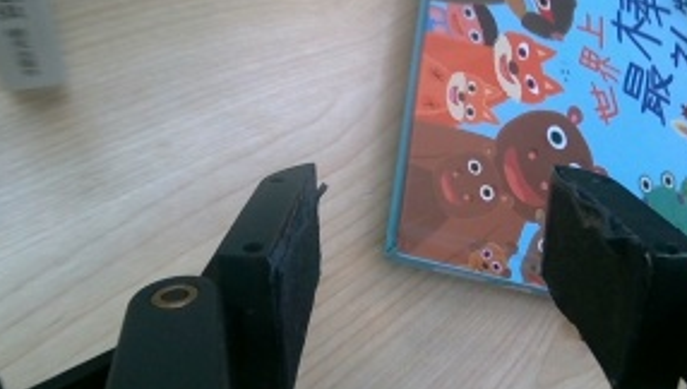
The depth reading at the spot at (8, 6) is 116 millimetres.
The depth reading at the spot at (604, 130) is 205 millimetres.
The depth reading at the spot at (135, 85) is 168 millimetres.
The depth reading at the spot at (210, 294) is 72 millimetres.
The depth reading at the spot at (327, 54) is 194 millimetres.
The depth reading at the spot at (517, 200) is 182 millimetres.
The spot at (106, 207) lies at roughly 157 millimetres from the camera.
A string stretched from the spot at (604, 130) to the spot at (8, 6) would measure 199 millimetres.
